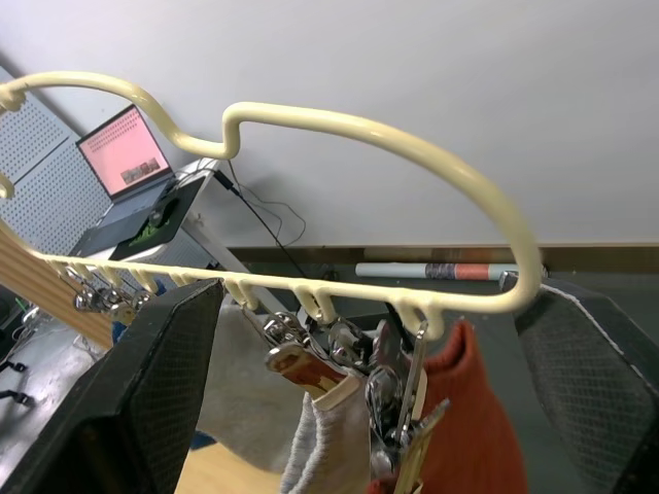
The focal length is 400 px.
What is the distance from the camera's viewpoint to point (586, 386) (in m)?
0.071

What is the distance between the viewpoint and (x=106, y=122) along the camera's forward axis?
1.181m

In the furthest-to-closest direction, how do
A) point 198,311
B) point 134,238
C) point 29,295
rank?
point 134,238 > point 29,295 > point 198,311

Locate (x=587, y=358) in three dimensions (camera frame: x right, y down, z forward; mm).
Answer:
(45, 20, 71)

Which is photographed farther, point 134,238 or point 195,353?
point 134,238

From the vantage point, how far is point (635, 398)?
6.2 cm

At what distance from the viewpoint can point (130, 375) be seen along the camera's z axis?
0.061 m

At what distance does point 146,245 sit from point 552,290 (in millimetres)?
1025

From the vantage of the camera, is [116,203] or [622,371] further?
[116,203]

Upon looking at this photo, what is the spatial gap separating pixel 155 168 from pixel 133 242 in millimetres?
272

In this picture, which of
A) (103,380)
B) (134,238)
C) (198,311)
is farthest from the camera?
(134,238)

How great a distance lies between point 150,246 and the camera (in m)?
0.965

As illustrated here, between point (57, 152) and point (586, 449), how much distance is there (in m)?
1.757

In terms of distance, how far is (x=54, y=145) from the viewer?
56.46 inches

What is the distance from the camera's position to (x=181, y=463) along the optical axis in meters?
0.076

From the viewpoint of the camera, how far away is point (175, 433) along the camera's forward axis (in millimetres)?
72

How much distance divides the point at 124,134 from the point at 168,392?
130.0 centimetres

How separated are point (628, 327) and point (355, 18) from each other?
0.877 meters

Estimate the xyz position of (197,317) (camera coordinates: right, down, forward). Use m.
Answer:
(-0.028, 0.015, 0.085)

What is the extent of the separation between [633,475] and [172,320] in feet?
0.261

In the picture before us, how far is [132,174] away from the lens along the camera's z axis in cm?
123.1

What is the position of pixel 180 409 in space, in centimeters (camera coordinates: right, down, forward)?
(-2.8, 3.1, 7.5)
